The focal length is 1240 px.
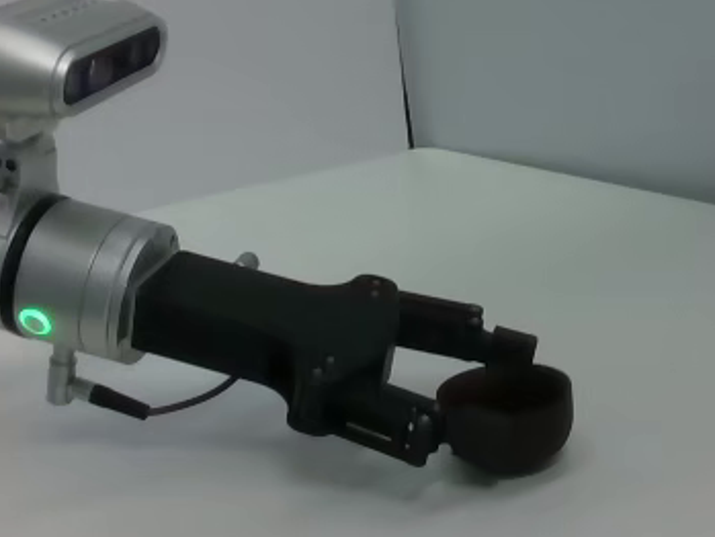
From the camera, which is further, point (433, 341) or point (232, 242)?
point (232, 242)

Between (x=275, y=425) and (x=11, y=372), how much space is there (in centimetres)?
17.1

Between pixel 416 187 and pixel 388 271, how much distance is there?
0.21 m

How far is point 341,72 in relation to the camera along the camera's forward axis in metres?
1.00

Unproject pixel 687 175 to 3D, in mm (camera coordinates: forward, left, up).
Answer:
(804, -216, 61)

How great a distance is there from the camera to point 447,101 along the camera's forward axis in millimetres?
999

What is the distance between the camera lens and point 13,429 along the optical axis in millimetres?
559

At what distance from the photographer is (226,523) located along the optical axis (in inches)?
17.76

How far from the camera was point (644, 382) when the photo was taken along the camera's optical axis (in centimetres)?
53.0

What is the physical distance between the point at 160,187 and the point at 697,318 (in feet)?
1.56

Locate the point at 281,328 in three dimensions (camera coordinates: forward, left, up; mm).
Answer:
(456, 28, -22)

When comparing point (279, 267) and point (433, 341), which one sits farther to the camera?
point (279, 267)

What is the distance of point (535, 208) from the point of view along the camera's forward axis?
82.5 centimetres

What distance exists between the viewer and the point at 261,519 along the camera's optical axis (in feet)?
1.48

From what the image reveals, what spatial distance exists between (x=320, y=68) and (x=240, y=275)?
0.54 meters

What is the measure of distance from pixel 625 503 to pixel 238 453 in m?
0.16

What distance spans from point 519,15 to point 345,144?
7.73 inches

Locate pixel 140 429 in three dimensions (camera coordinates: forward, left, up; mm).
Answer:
(543, 93, -69)

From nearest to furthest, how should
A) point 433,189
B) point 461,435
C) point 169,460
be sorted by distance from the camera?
point 461,435 < point 169,460 < point 433,189

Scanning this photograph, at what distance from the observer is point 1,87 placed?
445 mm

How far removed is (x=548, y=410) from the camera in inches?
17.68

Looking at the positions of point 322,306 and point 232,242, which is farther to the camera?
point 232,242

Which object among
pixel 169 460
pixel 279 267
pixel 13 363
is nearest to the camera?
pixel 169 460
